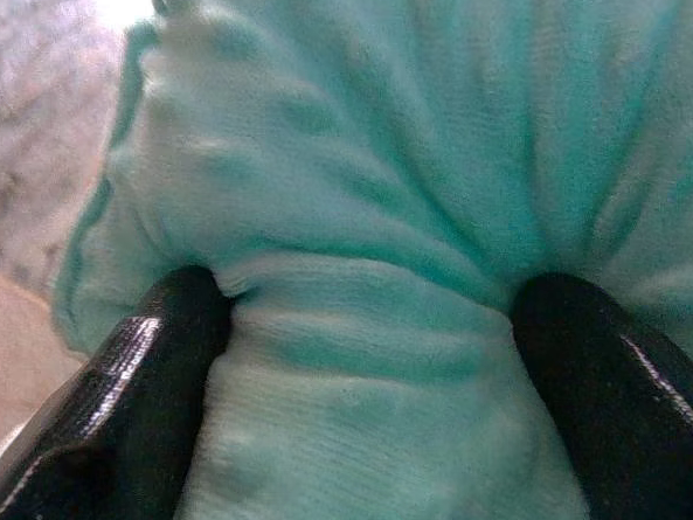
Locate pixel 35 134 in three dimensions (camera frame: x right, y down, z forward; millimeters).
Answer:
(-368, -148, 562)

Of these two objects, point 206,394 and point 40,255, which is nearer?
point 206,394

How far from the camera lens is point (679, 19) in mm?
72

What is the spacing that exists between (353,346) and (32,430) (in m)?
0.044

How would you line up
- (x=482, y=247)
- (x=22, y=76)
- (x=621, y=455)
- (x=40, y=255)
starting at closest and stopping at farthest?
(x=621, y=455) < (x=482, y=247) < (x=40, y=255) < (x=22, y=76)

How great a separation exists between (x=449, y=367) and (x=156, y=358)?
0.145 ft

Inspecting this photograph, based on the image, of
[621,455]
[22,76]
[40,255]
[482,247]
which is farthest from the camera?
[22,76]

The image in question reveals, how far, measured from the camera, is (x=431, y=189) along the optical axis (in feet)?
0.277

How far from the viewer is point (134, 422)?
0.060 metres

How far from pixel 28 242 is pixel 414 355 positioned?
55.0 cm

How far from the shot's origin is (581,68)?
0.076 m

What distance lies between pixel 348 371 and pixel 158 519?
3.3 centimetres

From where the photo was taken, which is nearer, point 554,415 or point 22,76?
point 554,415

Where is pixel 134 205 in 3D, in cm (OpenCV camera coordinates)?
(-3.9, -1.0, 8.9)

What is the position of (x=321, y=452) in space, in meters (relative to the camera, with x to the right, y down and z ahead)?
(-0.003, 0.026, 0.064)

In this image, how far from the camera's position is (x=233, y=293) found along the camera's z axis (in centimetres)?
8.0

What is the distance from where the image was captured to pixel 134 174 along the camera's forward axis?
0.087 m

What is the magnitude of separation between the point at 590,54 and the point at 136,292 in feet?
0.307

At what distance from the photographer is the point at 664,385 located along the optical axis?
62 millimetres

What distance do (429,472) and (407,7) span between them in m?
0.074

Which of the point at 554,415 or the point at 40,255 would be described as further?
the point at 40,255

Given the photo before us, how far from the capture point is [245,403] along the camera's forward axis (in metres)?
0.070

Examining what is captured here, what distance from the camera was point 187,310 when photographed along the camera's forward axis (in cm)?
7.5
